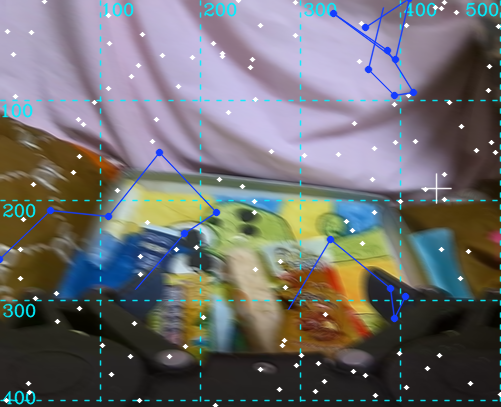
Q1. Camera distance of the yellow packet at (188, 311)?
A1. Around 23.1cm

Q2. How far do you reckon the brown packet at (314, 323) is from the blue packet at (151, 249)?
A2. Around 17.5cm

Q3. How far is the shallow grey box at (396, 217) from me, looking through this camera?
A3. Around 35.9cm

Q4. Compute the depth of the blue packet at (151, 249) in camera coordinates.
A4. Around 29.8cm

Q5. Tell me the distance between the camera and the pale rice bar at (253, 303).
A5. Around 23.7cm

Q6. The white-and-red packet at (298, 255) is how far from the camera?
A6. Around 30.9cm

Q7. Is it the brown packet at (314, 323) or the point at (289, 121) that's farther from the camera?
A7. The point at (289, 121)

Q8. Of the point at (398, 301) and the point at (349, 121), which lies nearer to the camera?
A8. The point at (398, 301)

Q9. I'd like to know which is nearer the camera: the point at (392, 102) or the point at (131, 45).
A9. The point at (131, 45)

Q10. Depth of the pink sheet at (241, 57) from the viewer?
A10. Around 34.8cm

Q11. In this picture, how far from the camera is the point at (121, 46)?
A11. Around 31.5cm

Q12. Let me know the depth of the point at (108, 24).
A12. Around 29.8cm

